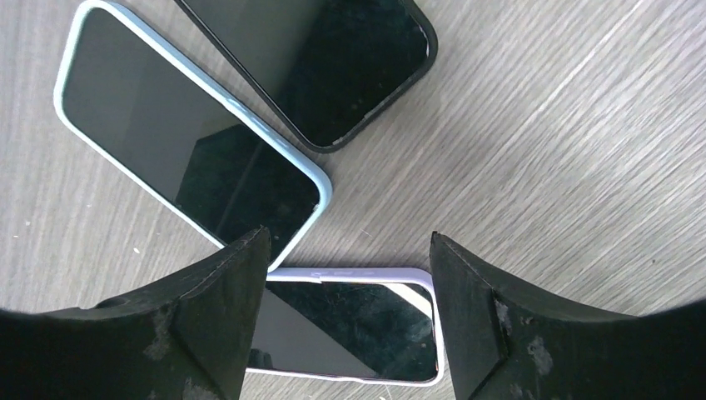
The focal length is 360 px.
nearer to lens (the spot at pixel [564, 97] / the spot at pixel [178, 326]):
The spot at pixel [178, 326].
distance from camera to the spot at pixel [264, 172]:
18.1 cm.
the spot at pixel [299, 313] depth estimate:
21.4 cm.
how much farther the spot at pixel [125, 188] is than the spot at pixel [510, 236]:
4.7 cm.
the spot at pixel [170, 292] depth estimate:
8.4 cm.
